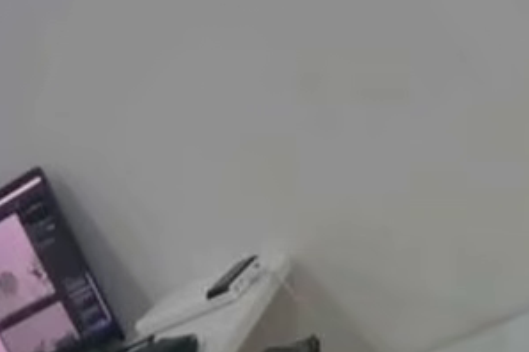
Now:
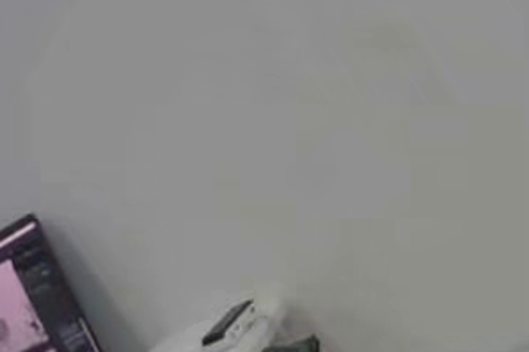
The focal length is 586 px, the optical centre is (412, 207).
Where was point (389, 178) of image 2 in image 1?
[393, 135]
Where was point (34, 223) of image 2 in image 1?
[40, 177]
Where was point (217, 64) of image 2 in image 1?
[220, 17]
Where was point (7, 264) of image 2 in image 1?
[14, 217]
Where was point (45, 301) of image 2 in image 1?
[51, 254]
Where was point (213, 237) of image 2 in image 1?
[217, 193]
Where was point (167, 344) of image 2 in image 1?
[172, 298]
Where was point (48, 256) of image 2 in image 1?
[54, 210]
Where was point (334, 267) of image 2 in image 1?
[337, 224]
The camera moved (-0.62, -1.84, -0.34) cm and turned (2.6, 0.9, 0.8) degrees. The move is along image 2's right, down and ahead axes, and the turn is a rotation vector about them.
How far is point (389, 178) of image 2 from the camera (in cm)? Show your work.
Match in image 1: (393, 135)
Lens distortion: small
With the camera's turn undone = (393, 135) rotated by (-2.6, -0.9, -0.8) degrees = (383, 162)
Parallax in y = 162 − 178 = -16 px
Pixels from centre = 162 − 207 = -45 px
Depth = (focal length × move down − pixels from centre × move ahead) / parallax = (586 × (-1.84) − (-45) × (-0.34)) / (-16) = (-1078.24 − 15.3) / (-16) = -1093.54 / (-16) = 68.3 cm
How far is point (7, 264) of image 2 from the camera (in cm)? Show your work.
Match in image 1: (14, 217)
Lens distortion: too large to triangulate
Estimated depth ≈ 74.5 cm
